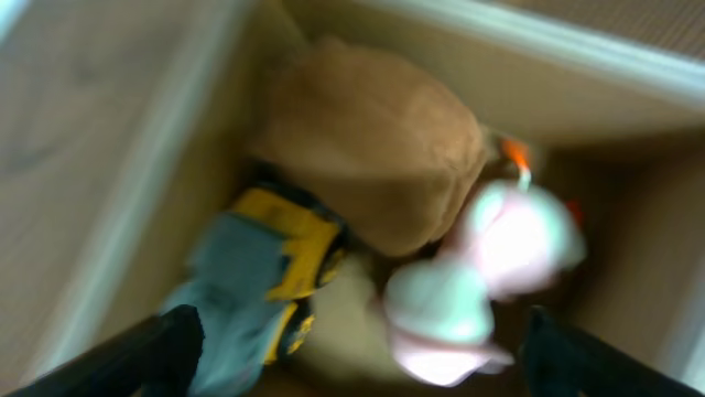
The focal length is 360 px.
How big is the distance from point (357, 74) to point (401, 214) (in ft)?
0.200

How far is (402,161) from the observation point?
14.3 cm

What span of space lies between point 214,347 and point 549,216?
0.167 metres

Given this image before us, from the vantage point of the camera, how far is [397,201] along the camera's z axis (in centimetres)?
15.1

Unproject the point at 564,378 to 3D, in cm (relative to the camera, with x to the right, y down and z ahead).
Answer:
(4.5, 3.8, 7.6)

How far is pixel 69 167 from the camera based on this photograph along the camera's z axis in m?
0.274

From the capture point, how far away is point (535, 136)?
18.6 cm

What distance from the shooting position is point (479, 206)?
17.3cm

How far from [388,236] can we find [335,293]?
2.91 inches

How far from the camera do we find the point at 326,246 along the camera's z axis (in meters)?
0.183

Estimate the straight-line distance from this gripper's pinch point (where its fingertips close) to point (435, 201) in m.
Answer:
0.073

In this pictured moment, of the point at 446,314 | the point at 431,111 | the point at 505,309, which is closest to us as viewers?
the point at 431,111

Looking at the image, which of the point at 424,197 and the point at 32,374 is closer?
the point at 424,197

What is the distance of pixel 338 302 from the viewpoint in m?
0.215

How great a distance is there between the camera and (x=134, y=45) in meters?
0.274

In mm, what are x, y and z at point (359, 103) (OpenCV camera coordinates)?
(2, -39, 145)

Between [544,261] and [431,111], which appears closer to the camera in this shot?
[431,111]

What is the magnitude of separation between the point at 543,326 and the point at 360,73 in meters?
0.111

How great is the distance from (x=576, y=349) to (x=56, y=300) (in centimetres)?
33.1

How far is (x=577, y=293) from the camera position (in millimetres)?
187

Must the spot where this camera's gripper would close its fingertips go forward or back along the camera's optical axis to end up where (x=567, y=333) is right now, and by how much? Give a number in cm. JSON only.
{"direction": "back", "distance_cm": 1.8}

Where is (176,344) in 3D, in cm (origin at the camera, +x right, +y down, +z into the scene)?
(-4.3, 3.6, 8.7)

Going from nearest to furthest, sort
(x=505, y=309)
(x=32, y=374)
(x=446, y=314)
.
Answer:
(x=446, y=314) < (x=505, y=309) < (x=32, y=374)

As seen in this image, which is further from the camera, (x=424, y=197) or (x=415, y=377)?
(x=415, y=377)

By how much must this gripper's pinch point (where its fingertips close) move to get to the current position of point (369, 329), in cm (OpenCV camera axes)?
(1.0, 4.2, 11.4)

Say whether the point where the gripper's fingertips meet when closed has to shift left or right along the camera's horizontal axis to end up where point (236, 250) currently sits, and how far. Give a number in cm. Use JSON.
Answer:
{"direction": "left", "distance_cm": 5.2}

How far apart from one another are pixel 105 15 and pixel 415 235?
0.306 meters
